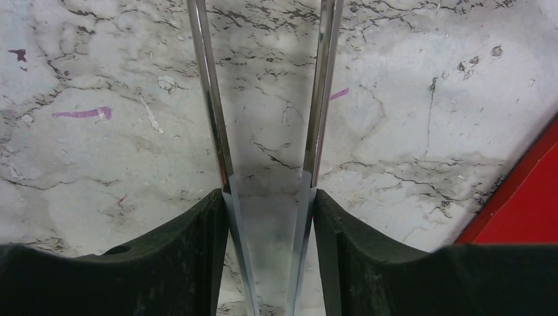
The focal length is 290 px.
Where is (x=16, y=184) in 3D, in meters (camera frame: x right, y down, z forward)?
(-0.133, 0.013, 0.142)

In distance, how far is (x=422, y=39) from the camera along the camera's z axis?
0.454 feet

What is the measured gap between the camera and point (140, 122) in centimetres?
13.8

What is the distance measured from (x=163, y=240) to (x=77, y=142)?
0.304 feet

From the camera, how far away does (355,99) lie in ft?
0.476

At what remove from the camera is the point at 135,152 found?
0.143 metres

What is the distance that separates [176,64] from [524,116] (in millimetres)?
187

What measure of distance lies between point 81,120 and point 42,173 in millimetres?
36

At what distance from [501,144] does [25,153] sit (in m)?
0.252

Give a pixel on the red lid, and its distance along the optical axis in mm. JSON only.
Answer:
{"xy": [526, 210], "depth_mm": 174}

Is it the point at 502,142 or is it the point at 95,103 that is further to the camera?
the point at 502,142

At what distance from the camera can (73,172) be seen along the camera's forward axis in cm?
14.3

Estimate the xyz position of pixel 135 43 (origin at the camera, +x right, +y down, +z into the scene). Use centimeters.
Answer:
(-6.5, -5.2, 12.7)

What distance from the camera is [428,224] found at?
0.575ft

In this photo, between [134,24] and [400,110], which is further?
[400,110]

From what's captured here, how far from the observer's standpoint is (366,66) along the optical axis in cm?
14.0

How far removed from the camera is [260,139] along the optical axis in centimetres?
14.7

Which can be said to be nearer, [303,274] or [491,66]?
[491,66]
